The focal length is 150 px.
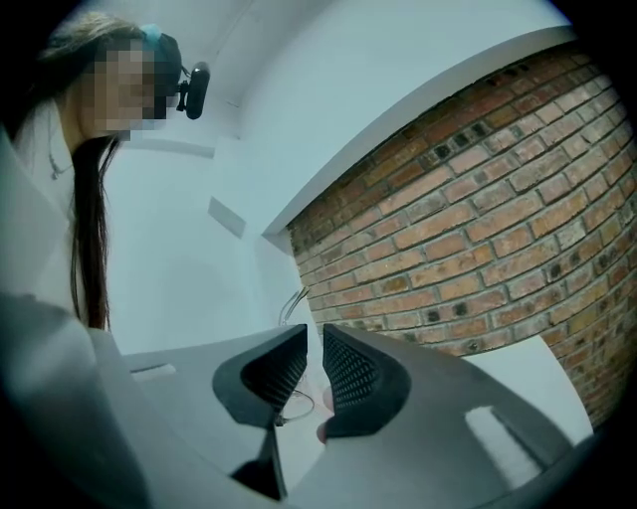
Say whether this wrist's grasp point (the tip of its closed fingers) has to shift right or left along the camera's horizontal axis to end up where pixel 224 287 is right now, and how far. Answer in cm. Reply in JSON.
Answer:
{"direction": "left", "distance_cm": 38.1}

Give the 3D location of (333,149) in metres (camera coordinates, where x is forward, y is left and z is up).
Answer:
(0.377, -0.044, 0.298)

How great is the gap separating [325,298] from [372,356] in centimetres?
58.8

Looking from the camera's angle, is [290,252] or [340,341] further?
[290,252]

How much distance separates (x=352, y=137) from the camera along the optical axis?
1.101 ft

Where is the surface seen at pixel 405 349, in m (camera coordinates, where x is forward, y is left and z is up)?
(0.062, -0.044, -0.049)

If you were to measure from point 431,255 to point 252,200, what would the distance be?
81.1 cm

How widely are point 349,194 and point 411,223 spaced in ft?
0.80

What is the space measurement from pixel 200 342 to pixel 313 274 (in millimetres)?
541

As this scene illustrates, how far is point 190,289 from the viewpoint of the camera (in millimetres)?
473

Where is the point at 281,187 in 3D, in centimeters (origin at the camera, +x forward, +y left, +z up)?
(55.0, 14.7, 26.0)

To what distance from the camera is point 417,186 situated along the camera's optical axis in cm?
36.5

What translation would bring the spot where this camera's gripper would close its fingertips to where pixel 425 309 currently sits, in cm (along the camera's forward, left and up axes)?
(25.3, -31.2, -10.7)

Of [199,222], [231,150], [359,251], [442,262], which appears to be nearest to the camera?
[442,262]

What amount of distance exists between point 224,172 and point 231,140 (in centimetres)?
35.4

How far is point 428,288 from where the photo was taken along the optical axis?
356 mm

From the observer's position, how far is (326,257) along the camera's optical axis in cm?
61.6

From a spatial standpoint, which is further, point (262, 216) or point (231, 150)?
point (231, 150)

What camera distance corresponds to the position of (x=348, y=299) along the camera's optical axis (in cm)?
54.5

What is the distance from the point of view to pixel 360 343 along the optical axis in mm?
72

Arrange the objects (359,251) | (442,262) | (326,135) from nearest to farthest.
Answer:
(442,262), (326,135), (359,251)

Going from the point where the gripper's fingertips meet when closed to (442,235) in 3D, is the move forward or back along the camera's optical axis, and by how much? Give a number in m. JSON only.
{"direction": "forward", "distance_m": 0.223}

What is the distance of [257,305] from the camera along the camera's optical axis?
1.957 ft

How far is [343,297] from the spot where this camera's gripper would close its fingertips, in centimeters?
48.3

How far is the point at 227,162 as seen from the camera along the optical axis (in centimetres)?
75.4

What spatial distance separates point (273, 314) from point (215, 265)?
0.33 m

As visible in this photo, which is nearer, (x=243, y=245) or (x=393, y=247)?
(x=393, y=247)
